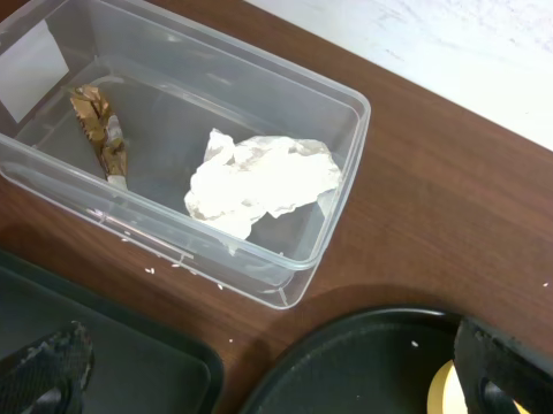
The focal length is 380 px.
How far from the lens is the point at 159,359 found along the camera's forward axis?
1.026 ft

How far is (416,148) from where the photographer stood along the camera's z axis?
47.5 centimetres

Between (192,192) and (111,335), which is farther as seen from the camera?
(192,192)

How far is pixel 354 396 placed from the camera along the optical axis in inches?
12.86

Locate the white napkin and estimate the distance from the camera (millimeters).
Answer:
(265, 177), 350 millimeters

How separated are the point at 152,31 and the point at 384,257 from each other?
33.5 cm

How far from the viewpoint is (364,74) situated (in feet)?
1.706

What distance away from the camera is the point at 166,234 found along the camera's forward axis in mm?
337

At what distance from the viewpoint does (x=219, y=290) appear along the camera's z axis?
0.351 meters

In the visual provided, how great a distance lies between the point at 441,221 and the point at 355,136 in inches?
6.92

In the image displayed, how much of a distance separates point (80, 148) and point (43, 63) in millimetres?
87

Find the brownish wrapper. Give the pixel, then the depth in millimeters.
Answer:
(97,128), 382 millimeters

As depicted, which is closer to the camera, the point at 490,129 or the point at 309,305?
the point at 309,305

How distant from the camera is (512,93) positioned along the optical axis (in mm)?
481

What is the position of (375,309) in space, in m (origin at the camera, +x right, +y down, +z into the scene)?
(0.094, 0.098, 0.355)

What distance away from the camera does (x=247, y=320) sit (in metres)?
0.343

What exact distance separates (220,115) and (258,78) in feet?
0.252

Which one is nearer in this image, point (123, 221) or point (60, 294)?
point (60, 294)

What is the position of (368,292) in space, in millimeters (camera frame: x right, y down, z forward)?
(92, 86, 376)
